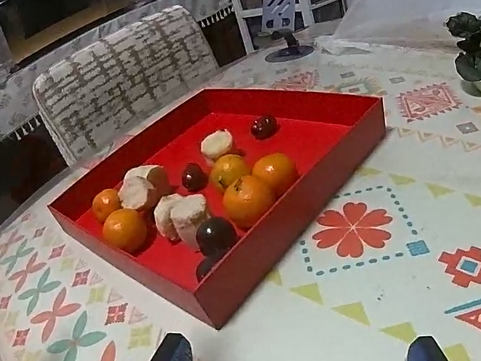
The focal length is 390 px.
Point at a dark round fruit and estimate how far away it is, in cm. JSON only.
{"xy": [214, 237], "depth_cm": 24.3}
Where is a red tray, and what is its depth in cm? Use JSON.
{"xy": [326, 131], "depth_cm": 35.8}
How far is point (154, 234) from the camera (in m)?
0.296
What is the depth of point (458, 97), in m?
0.371
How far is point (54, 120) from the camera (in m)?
0.582
